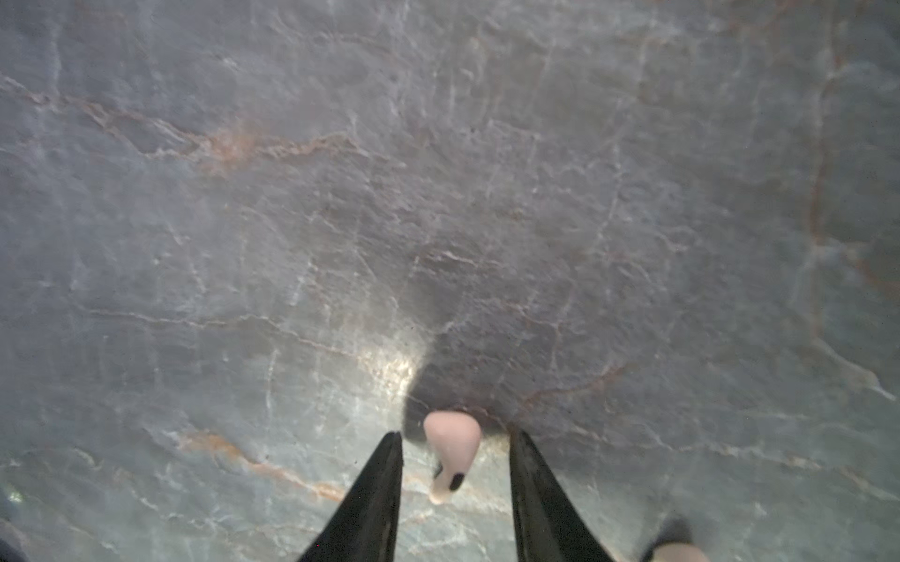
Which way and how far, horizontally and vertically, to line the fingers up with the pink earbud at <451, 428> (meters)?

left 0.001, then up 0.007

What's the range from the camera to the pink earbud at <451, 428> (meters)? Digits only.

0.094

